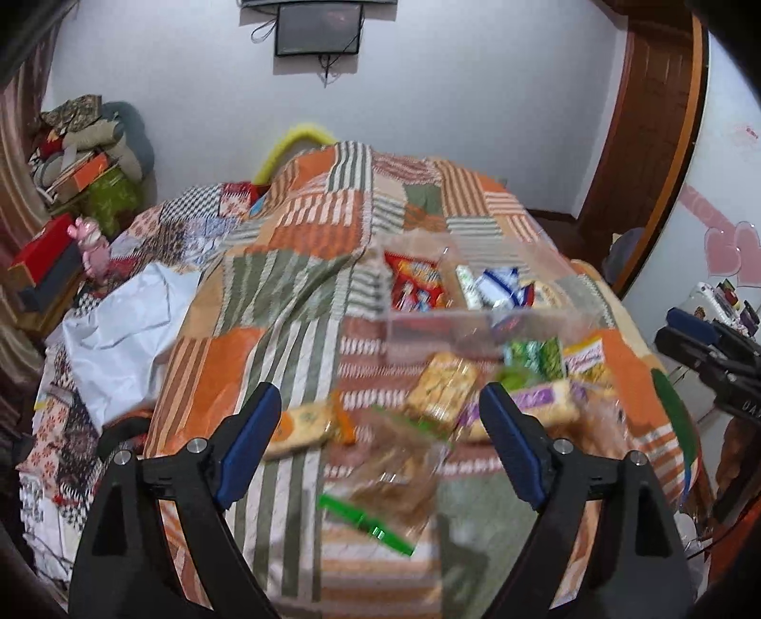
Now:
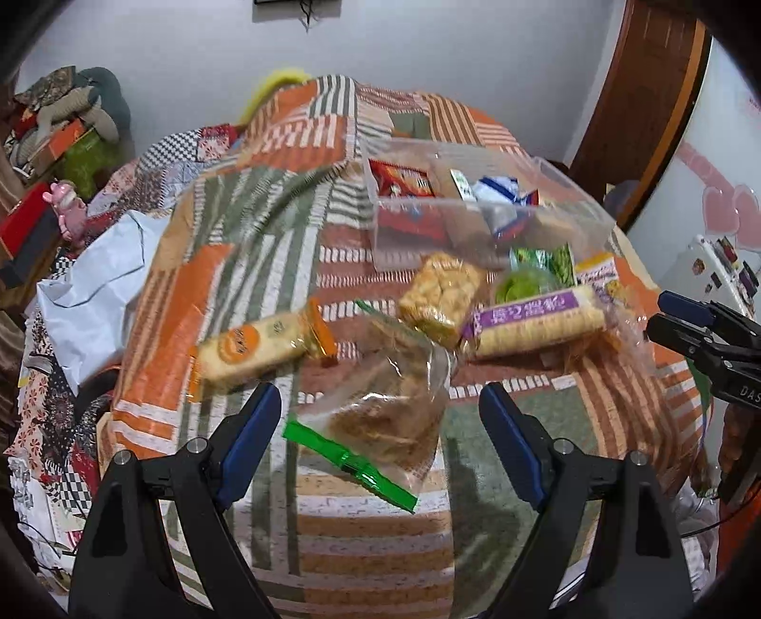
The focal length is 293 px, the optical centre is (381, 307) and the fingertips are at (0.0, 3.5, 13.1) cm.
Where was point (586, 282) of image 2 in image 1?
[573, 367]
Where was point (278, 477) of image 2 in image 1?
[308, 529]
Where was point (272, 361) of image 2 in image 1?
[303, 443]
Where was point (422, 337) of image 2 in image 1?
[423, 432]
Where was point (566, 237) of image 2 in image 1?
[557, 326]
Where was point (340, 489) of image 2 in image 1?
[356, 540]
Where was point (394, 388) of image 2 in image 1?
[400, 471]
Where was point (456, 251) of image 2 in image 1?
[459, 345]
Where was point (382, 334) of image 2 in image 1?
[391, 431]
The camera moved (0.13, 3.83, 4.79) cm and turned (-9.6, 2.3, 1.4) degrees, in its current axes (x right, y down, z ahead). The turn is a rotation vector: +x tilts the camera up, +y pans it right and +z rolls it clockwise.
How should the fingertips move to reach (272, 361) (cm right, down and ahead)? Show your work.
Match in image 1: (303, 443)
Lens distortion: too large to triangulate
Depth: about 17.0 cm
Right of the camera: about -6.7 cm
Down from the camera: about 3.3 cm
Offset = (right, down, depth) - fingertips = (-6.7, 3.3, 17.0) - (0.0, 3.5, 13.1) = (-6.7, -0.2, 3.9) cm
Between the fingers? no
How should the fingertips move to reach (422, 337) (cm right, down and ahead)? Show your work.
Match in image 1: (423, 432)
Lens distortion: too large to triangulate
Depth: about 15.1 cm
Right of the camera = (x - centre x) * depth / focal length = (422 - 381) * 15.1 / 293 = 2.1 cm
Down from the camera = (y - centre y) * depth / focal length = (337 - 307) * 15.1 / 293 = 1.5 cm
Offset = (right, down, depth) - fingertips = (2.1, 1.5, 15.1) - (0.0, 3.5, 13.1) = (2.1, -2.0, 2.0) cm
Between the fingers? no
